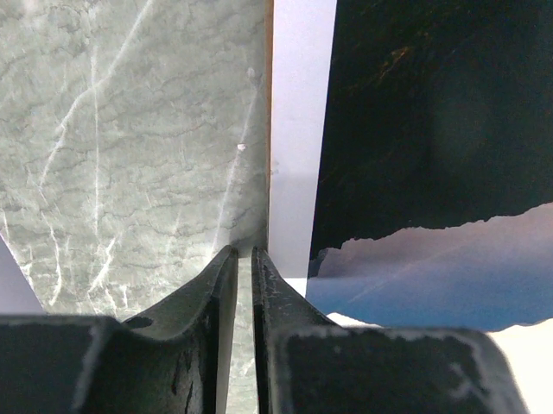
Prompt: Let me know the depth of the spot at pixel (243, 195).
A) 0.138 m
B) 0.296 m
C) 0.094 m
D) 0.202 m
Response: A)

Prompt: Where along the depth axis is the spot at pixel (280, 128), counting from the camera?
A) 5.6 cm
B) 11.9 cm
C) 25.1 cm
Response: B)

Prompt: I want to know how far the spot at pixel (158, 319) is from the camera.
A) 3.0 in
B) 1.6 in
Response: A)

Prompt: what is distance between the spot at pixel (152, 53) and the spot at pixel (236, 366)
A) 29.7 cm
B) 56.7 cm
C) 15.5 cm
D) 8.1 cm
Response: C)

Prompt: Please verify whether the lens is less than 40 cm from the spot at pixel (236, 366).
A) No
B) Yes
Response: B)

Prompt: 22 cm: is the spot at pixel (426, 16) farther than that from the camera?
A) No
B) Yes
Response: A)

